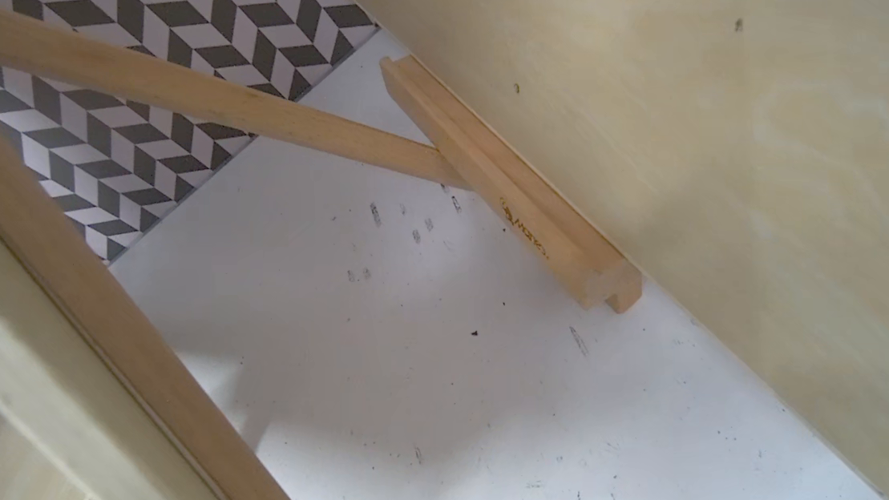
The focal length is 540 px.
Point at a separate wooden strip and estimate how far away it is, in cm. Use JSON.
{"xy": [596, 273], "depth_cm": 20.8}
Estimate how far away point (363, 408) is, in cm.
29.6
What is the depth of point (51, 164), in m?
0.440
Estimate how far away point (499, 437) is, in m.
0.253
